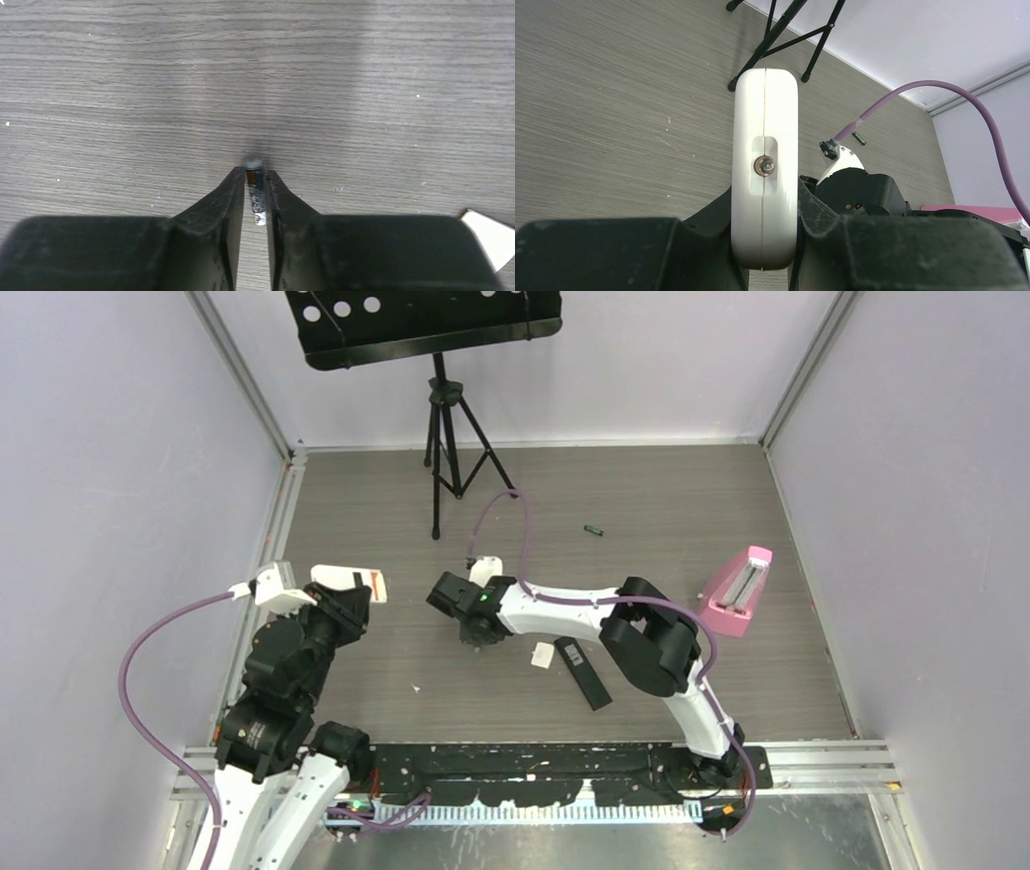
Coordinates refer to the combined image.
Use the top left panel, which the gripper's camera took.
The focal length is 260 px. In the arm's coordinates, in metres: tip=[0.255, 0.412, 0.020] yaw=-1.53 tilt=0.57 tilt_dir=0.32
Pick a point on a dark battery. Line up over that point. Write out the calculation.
Dark battery: pixel (255, 188)
Where the gripper would land: (254, 173)
Gap right in the image ≈ 0.001 m
Gap up in the image ≈ -0.008 m
Image right, in the arm's axes = (cos(yaw), sin(yaw)) = (cos(-1.53), sin(-1.53)) = (0.041, -0.999)
Image up, in the arm's axes = (-sin(yaw), cos(yaw)) = (0.999, 0.041)
Move = gap right * image right + gap up * image up = 0.001 * (0.041, -0.999) + (-0.008) * (0.999, 0.041) = (-0.008, -0.001) m
Goal = tip + move = (0.255, 0.412) + (-0.008, -0.001) = (0.247, 0.411) m
Distance to move = sqrt((-0.008)^2 + (-0.001)^2) = 0.008 m
Lined up already (within 0.02 m)? 0.008 < 0.02, so yes
